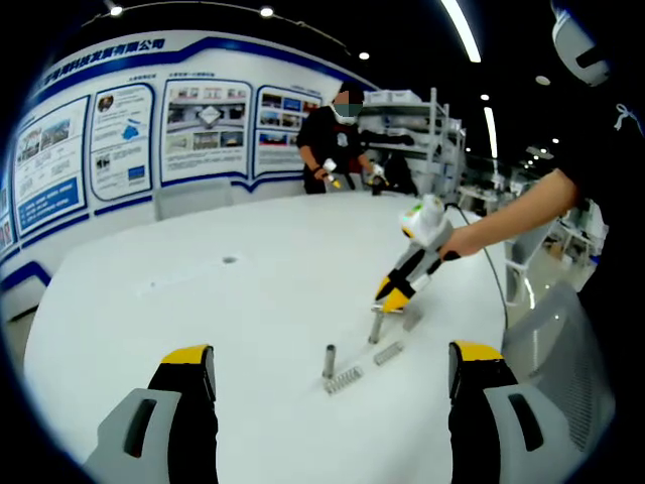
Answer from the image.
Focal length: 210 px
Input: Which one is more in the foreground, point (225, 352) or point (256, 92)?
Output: point (225, 352)
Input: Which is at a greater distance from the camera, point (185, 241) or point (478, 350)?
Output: point (185, 241)
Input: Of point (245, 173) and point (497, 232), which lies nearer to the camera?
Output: point (497, 232)
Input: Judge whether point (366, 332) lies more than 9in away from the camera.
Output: yes
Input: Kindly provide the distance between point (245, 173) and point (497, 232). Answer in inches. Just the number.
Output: 91.1
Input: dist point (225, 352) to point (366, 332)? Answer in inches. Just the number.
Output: 8.7
